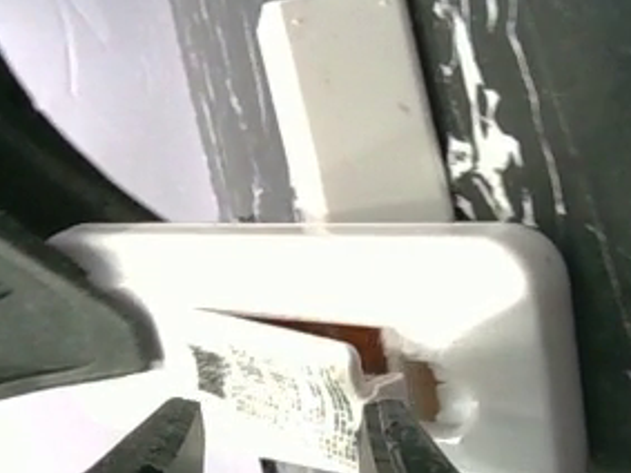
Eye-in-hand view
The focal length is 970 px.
Of point (612, 271) and point (384, 355), the one with the larger depth is point (384, 355).
From the camera's viewpoint, the farther of point (404, 329) and point (384, 184) is point (384, 184).
Looking through the camera, point (435, 208) is about 19.9 centimetres away.
Point (337, 54) appears at a camera distance of 19.7 centimetres.
Seen from the camera, point (353, 201) lies at a depth of 19.7 centimetres.
Measured in 3D, the distance from point (612, 271) to point (353, 201) is 6.7 centimetres.
